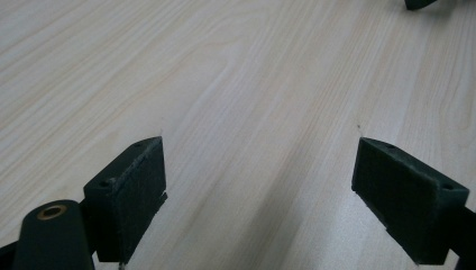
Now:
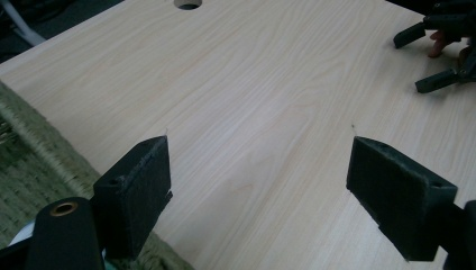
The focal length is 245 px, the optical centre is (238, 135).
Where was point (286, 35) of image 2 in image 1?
out of view
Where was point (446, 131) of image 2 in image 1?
[455, 64]
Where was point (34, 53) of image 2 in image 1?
out of view
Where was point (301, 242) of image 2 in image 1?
out of view
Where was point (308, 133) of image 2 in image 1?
[225, 88]
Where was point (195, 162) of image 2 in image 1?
[3, 162]
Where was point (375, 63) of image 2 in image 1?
out of view
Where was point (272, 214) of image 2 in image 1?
[141, 250]
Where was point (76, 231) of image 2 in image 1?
on the gripper
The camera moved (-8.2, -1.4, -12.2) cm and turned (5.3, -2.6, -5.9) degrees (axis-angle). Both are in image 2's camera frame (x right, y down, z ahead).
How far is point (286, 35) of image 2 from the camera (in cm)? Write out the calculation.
Same point in image 1: out of view, so can't triangulate
Depth ≈ 38.7 cm
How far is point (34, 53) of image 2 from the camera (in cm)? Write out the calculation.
Same point in image 1: out of view, so can't triangulate
Depth ≈ 33.8 cm
